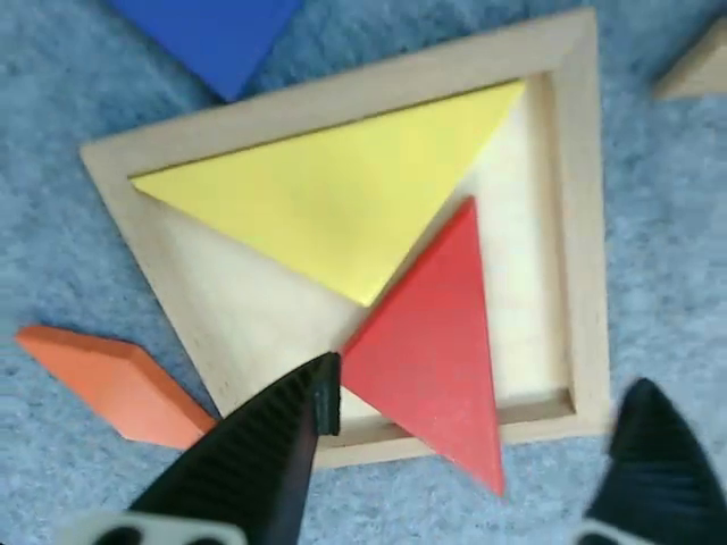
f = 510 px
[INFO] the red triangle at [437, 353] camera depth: 14.8 centimeters
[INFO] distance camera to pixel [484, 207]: 13.4 centimeters
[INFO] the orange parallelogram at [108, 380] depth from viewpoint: 16.7 centimeters
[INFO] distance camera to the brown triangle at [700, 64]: 10.7 centimeters
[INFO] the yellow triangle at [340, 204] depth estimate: 12.7 centimeters
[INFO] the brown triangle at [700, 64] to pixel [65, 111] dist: 15.1 centimeters
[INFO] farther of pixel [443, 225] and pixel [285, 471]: pixel [443, 225]
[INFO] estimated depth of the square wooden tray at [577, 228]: 12.6 centimeters
